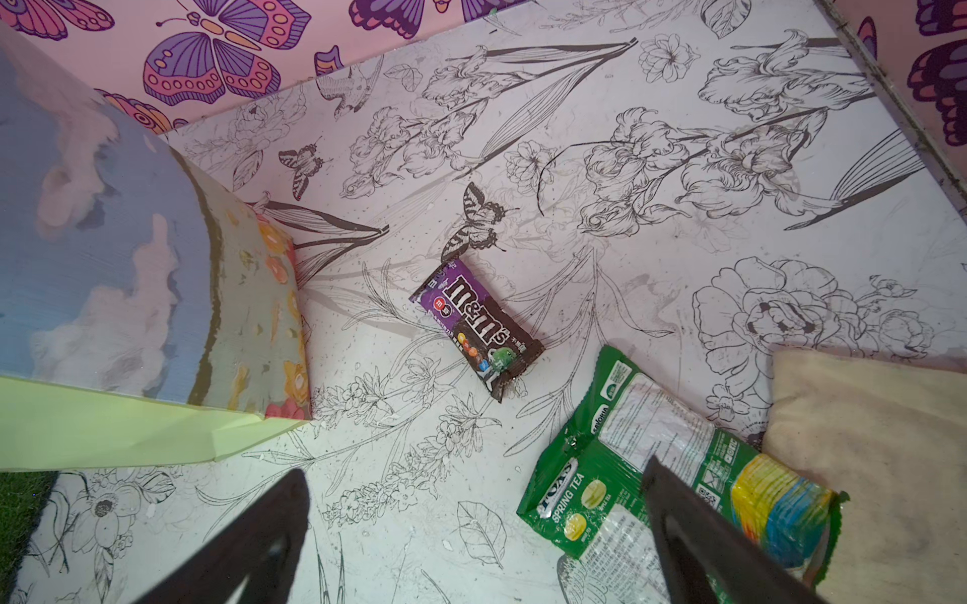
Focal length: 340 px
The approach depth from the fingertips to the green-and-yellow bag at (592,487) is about 86 mm.
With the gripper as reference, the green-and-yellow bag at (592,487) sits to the right.
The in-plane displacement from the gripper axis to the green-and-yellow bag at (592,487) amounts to 76 mm right and 117 mm down.
